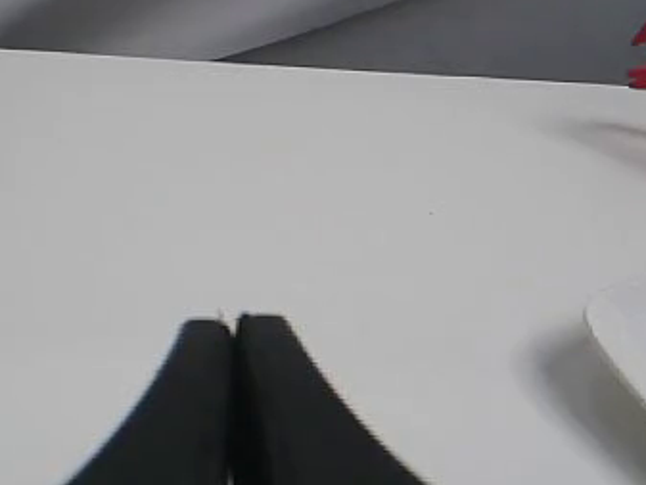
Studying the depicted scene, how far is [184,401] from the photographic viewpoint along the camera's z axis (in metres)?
0.093

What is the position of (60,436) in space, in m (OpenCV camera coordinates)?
(-0.096, 0.071, 0.346)

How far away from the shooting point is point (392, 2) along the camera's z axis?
2.756 ft

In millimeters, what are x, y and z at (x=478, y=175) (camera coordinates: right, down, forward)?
(88, -39, 546)

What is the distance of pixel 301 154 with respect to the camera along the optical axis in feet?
1.802

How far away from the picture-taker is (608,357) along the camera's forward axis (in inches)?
15.18

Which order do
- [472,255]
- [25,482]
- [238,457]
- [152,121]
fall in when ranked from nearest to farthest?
1. [238,457]
2. [25,482]
3. [472,255]
4. [152,121]

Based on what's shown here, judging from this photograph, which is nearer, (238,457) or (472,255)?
(238,457)

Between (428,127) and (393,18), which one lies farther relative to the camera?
(393,18)

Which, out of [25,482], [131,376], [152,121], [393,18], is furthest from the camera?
[393,18]

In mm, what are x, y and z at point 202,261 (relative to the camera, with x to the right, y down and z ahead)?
(-57, 9, 447)

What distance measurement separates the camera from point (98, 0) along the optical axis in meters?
0.835

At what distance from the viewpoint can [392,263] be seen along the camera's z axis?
46.2cm

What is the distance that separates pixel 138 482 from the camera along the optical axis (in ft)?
0.256

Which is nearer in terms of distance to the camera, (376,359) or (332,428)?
(332,428)

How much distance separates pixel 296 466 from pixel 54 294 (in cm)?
35.2

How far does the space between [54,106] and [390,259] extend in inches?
9.61

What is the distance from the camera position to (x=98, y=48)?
864mm

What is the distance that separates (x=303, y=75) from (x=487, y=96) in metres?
0.124

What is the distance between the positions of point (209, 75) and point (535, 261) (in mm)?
265

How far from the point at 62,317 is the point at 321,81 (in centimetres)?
29.7

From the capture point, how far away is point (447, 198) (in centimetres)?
52.0

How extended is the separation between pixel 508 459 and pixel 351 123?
27.8cm
